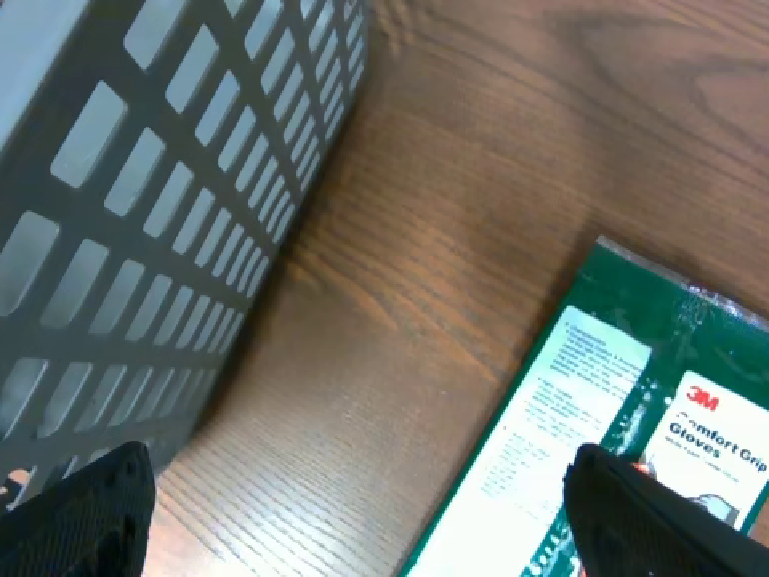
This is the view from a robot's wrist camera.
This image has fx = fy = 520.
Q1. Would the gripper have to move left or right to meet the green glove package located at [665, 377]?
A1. Right for the green glove package located at [665, 377].

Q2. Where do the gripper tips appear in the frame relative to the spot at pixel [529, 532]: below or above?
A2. The gripper tips appear above the spot at pixel [529, 532] in the frame.

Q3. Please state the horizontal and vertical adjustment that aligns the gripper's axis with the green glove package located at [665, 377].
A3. Go 16.9 centimeters right and 9.4 centimeters down.

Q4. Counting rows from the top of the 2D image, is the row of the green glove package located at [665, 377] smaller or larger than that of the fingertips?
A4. The row number is smaller for the green glove package located at [665, 377].

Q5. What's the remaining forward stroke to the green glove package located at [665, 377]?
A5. It's 16.1 centimeters.

